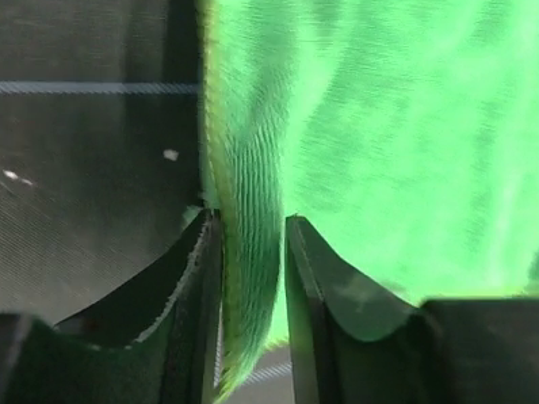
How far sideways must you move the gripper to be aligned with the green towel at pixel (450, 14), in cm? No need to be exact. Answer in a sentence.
The off-center distance of the green towel at pixel (450, 14) from the gripper centerline is 7 cm to the right.
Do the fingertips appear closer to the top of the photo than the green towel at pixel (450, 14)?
No.
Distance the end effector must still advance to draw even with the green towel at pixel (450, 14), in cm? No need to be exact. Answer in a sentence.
Along the gripper's pointing direction, the green towel at pixel (450, 14) lies ahead of the fingertips by 7 cm.
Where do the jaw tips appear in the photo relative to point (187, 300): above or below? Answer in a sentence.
The jaw tips appear above point (187, 300) in the photo.
